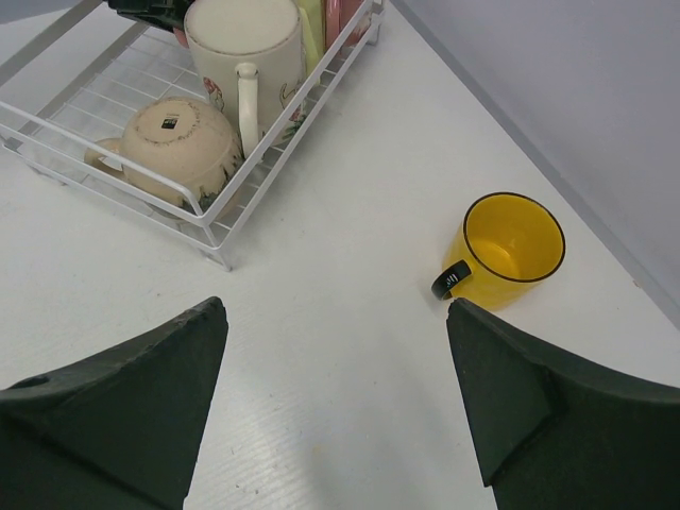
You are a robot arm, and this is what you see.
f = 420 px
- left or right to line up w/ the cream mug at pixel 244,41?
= left
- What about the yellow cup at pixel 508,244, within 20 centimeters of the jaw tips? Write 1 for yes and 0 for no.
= 0
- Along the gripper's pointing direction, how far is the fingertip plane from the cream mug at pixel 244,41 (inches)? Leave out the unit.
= 10.9
